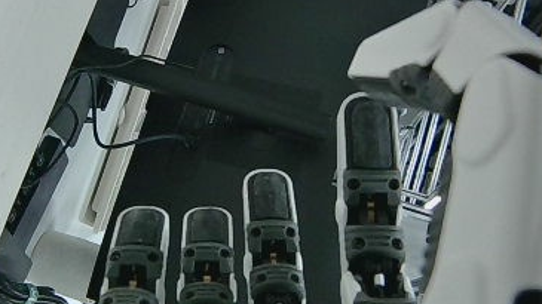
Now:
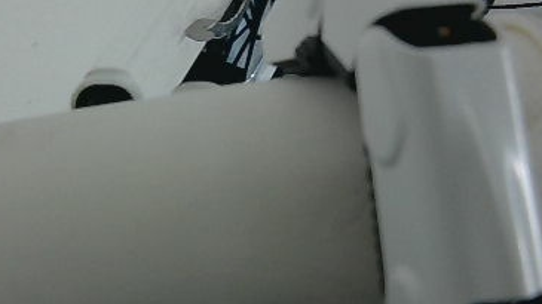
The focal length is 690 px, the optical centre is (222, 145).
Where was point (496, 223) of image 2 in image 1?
moved
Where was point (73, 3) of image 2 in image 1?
out of view
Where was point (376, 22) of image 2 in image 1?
on the gripper
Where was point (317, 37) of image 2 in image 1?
on the gripper
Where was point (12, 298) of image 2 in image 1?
out of view
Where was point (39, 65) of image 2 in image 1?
out of view
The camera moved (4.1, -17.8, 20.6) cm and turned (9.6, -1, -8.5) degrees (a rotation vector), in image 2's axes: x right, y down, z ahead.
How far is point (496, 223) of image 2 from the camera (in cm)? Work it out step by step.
In image 1: it moved, so can't triangulate
Estimated depth ≈ 7.7 cm
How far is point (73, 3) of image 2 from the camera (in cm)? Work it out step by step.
In image 1: out of view, so can't triangulate
Estimated depth ≈ 36.2 cm
